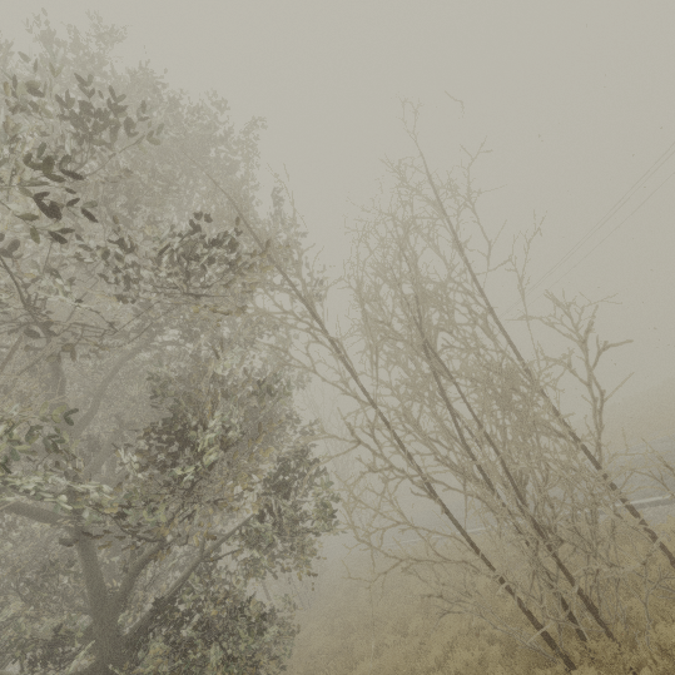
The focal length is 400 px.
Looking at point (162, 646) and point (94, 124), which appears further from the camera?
point (162, 646)

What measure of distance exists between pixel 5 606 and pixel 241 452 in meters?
6.00

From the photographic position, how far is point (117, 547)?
11.5 metres

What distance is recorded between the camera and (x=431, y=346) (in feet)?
28.4

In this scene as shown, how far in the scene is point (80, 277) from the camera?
11006 millimetres

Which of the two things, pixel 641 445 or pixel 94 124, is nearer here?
pixel 94 124

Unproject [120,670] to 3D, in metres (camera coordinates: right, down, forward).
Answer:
(-4.12, 6.29, 7.75)

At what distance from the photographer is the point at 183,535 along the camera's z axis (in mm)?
11802

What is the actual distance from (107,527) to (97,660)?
405cm

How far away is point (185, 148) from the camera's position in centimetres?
1017

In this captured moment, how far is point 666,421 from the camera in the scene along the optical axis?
66.3 ft

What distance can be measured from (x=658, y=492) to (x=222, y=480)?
1245 centimetres

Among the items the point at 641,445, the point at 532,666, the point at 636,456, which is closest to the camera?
the point at 532,666

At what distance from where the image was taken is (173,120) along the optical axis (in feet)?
33.3

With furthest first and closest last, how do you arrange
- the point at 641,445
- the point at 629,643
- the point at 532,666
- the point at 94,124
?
the point at 641,445 > the point at 532,666 > the point at 629,643 > the point at 94,124

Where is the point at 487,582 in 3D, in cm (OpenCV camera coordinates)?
(407, 665, 1137)

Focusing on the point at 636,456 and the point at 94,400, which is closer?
the point at 94,400

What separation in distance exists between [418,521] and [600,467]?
28.6 metres

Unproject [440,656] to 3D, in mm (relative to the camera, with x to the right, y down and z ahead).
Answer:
(2207, 6911, 9104)

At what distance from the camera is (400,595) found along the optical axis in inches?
629

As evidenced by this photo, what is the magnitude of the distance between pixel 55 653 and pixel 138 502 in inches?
161
